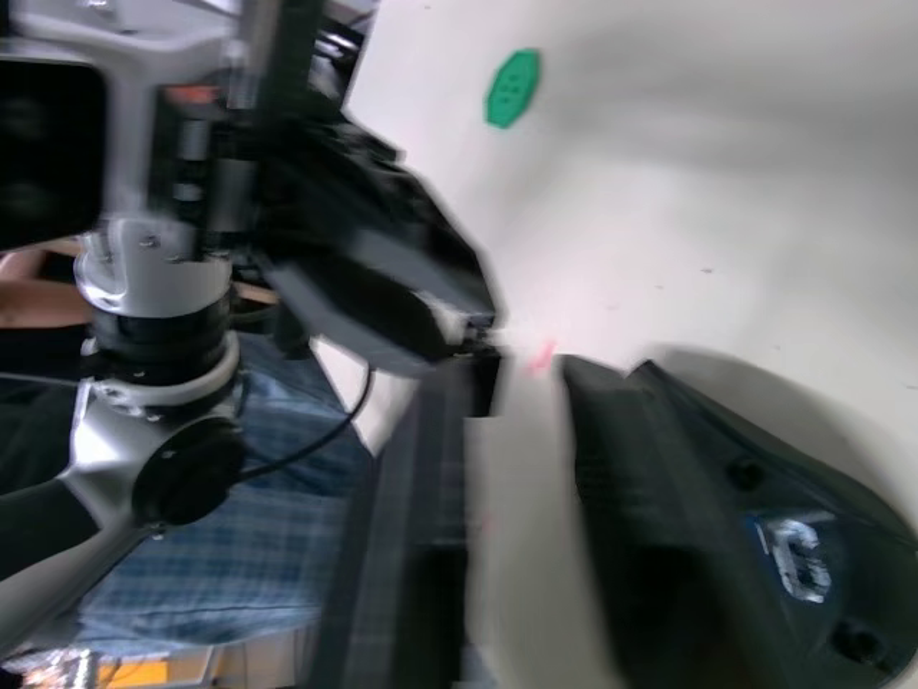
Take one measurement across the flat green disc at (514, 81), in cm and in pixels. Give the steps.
Real size ≈ 4.7 cm
Edge pixels: (495, 125), (530, 48)
Size in the image = √((530 - 495)² + (125 - 48)²) = 85 px
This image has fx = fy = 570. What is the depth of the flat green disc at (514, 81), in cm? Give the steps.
Distance from the camera = focal length × real size / size in the image = 570 × 4.7 / 85 = 31.5 cm
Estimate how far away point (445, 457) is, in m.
0.07
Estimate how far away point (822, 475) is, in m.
0.14
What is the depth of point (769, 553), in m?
0.14
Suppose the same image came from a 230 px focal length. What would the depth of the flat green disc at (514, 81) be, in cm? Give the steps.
Distance from the camera = focal length × real size / size in the image = 230 × 4.7 / 85 = 12.7 cm
